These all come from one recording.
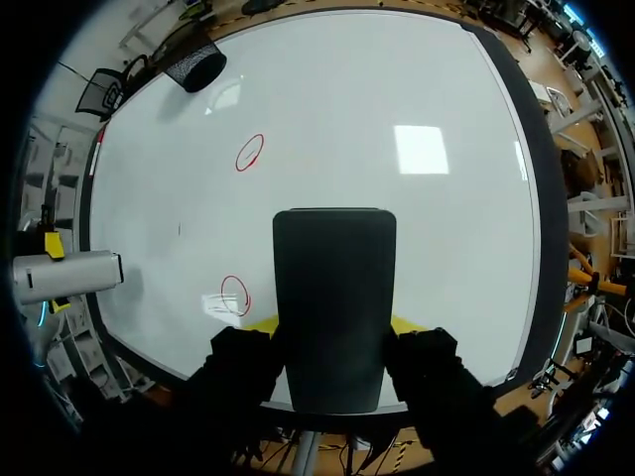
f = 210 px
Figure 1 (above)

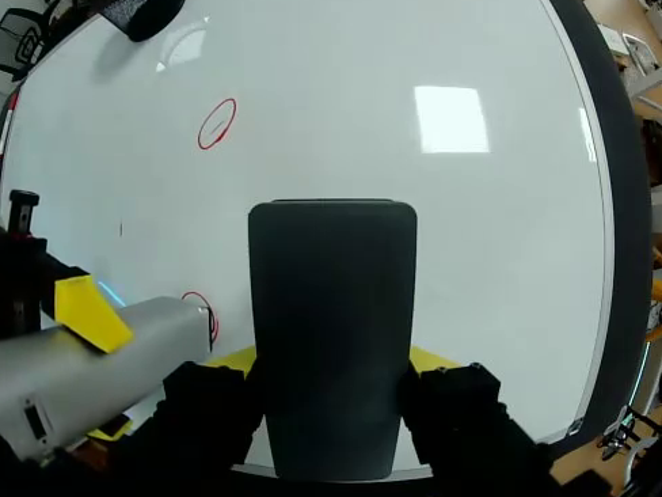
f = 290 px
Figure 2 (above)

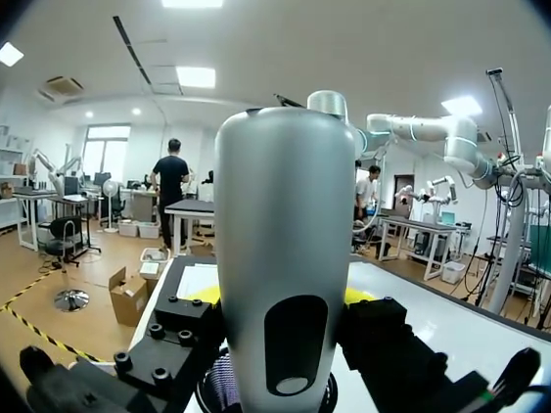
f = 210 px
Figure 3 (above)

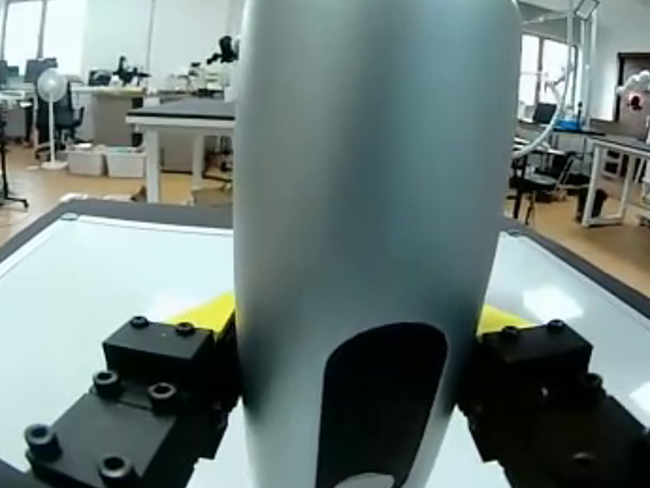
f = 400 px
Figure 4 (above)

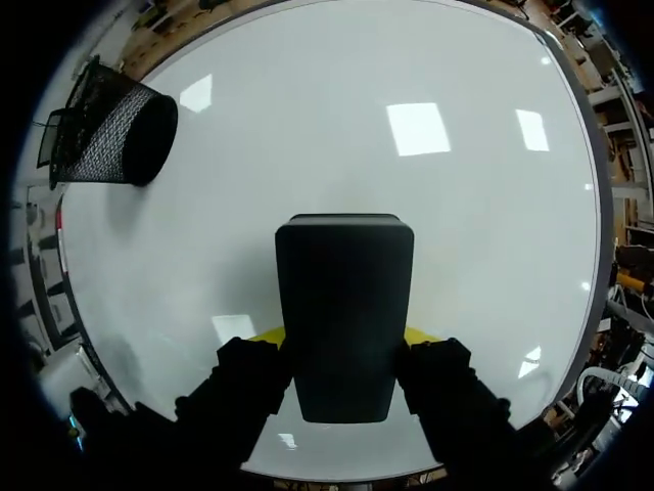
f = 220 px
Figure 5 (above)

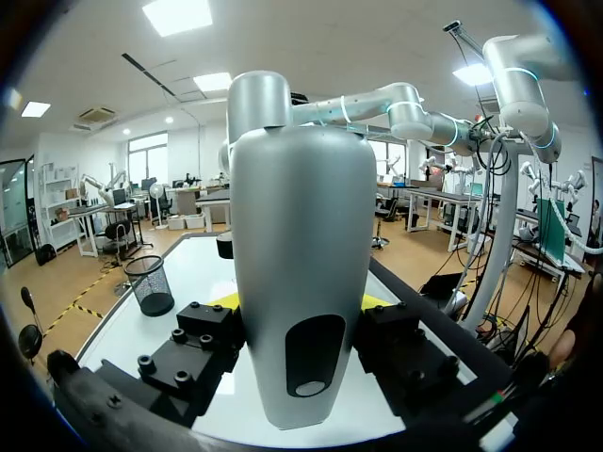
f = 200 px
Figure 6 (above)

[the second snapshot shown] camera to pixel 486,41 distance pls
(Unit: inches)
6.7
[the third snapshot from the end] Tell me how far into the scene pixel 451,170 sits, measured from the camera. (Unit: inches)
2.5
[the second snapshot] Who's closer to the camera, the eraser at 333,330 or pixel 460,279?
eraser at 333,330
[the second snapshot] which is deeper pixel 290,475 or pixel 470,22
pixel 470,22
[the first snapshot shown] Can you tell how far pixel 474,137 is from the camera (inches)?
6.7
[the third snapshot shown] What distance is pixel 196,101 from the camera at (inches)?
128.6
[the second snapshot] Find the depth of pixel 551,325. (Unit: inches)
7.0
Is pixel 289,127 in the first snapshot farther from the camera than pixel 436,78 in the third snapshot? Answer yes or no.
No.
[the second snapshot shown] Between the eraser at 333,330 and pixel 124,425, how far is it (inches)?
5.1
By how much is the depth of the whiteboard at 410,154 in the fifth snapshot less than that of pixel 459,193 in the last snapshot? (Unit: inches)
107.7
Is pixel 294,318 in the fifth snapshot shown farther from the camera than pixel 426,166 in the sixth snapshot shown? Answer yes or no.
No.
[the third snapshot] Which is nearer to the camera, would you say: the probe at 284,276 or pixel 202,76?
probe at 284,276
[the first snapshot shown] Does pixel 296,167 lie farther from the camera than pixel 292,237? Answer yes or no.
Yes.
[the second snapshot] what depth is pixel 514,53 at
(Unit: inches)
6.6
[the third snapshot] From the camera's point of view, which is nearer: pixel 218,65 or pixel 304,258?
pixel 304,258
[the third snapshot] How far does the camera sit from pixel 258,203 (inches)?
2.7
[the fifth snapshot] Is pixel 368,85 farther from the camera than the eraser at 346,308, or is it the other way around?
pixel 368,85
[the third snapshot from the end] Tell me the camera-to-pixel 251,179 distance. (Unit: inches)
2.9
